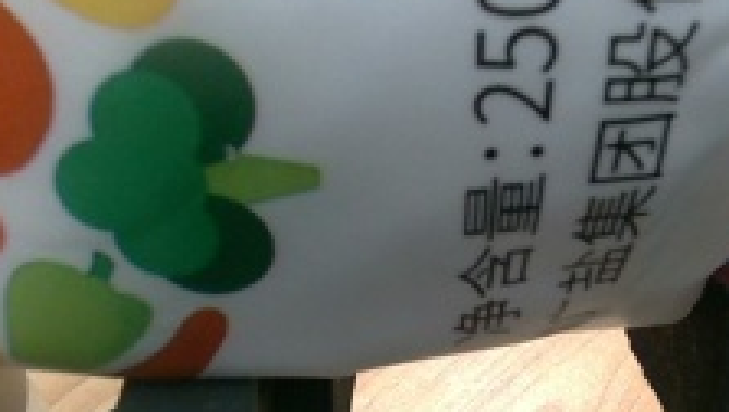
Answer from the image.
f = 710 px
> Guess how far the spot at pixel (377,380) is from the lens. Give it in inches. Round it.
About 8 in
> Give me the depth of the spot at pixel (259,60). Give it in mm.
About 45 mm
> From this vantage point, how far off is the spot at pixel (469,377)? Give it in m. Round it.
About 0.21 m
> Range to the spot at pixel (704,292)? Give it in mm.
About 73 mm
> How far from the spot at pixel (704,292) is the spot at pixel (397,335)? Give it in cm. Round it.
About 4 cm
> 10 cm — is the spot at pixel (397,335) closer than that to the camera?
Yes
